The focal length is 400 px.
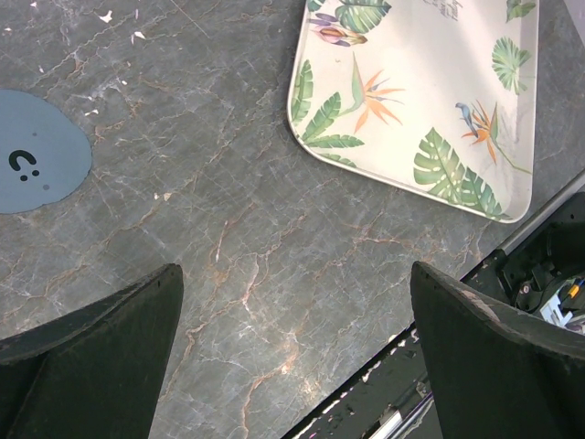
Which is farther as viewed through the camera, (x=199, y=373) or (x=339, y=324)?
(x=339, y=324)

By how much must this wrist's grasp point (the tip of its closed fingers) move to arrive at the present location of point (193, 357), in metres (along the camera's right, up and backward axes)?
(-0.074, -0.083, -0.143)

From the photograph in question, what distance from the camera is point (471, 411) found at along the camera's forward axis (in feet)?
0.310

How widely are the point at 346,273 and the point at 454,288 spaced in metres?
0.247

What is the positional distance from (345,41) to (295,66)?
72mm

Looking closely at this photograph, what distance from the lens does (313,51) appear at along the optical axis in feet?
1.197

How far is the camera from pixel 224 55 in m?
0.334

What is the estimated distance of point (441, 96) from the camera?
1.380 ft

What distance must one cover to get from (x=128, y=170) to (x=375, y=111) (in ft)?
0.761

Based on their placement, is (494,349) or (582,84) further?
(582,84)

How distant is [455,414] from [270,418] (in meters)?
0.238

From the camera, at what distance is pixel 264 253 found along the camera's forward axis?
0.325 metres

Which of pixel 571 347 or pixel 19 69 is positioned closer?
pixel 571 347

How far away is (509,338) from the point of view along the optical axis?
0.254ft

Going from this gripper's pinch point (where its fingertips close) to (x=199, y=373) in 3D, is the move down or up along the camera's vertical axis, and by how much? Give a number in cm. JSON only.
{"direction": "down", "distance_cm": 9.5}

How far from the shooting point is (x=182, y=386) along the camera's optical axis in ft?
0.941

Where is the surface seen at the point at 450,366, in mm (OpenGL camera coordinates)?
(44, -41, -108)

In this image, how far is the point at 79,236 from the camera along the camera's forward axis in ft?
0.896

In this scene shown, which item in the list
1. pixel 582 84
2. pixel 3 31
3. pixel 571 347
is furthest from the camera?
pixel 582 84

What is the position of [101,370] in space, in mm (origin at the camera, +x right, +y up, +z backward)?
(-42, -34, -88)

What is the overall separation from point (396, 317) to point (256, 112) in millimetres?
227

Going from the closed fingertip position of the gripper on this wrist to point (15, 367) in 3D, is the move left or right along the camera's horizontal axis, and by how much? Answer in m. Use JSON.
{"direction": "left", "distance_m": 0.044}

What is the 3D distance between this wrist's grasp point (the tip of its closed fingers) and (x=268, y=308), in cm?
18.0

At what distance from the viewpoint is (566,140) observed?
0.516 metres

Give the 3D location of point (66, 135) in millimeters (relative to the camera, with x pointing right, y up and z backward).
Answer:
(-158, 58, -277)

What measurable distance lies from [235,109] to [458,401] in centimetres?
28.4

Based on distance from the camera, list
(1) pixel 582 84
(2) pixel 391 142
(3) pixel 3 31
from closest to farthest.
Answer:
(3) pixel 3 31
(2) pixel 391 142
(1) pixel 582 84
